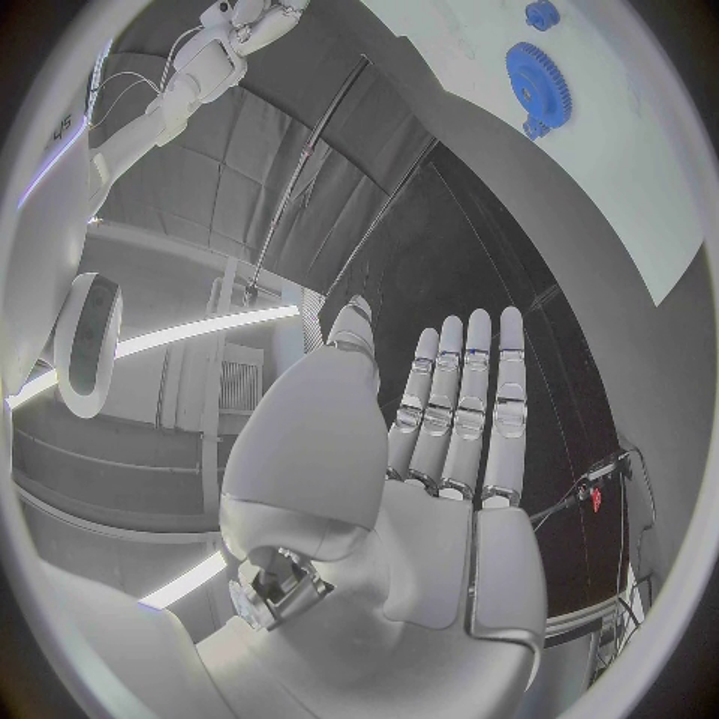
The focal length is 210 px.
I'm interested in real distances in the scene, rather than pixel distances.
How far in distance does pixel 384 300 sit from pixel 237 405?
1519 millimetres

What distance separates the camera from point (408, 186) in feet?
2.69

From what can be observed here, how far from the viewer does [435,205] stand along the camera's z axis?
71.7 centimetres

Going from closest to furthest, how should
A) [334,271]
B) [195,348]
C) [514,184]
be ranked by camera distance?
[514,184]
[334,271]
[195,348]

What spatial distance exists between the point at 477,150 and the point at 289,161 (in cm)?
92.2

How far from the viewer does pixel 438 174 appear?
2.297 ft

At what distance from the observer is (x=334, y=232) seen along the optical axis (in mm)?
1131

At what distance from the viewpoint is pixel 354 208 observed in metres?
1.05

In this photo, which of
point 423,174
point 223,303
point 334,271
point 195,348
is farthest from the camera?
point 223,303

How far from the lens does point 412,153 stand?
0.84 metres

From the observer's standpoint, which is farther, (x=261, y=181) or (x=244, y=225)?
(x=244, y=225)

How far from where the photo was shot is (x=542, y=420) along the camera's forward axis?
0.47m

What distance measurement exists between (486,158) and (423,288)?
0.48 metres

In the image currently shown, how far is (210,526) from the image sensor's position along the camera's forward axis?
1059 millimetres

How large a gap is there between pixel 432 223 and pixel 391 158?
0.42 meters

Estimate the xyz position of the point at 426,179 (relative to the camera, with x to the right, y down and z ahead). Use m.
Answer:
(0.274, -0.638, 0.745)

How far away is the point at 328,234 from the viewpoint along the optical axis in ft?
3.71

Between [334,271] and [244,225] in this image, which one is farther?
[334,271]

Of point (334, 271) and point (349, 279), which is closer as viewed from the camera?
point (349, 279)

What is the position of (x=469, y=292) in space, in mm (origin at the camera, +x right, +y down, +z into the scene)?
(359, -184, 630)

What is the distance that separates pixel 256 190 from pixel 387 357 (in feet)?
3.24

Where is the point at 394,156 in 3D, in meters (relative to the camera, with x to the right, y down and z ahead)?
(0.158, -0.832, 0.845)

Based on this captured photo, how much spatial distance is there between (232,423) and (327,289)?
1.22 m
